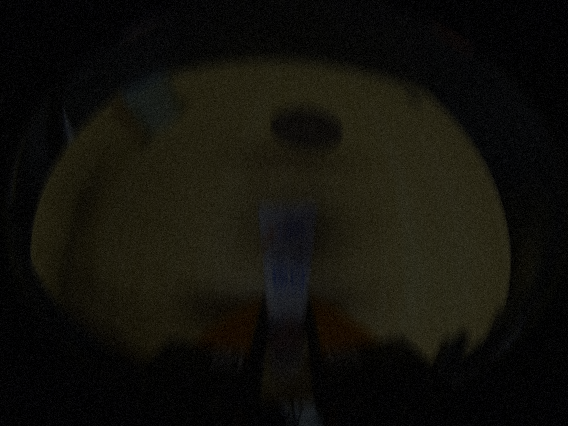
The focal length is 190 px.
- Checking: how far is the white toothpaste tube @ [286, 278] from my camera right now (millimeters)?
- 110mm
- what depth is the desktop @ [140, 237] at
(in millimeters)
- 146mm
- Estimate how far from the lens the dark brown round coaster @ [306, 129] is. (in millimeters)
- 200mm
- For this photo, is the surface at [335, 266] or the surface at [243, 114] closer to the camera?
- The surface at [335, 266]
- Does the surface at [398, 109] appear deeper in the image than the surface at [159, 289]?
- Yes
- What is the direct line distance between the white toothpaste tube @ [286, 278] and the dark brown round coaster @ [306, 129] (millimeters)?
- 182mm
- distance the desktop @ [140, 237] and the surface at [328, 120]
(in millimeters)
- 258mm
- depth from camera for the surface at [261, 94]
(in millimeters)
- 235mm
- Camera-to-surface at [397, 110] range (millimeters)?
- 237mm
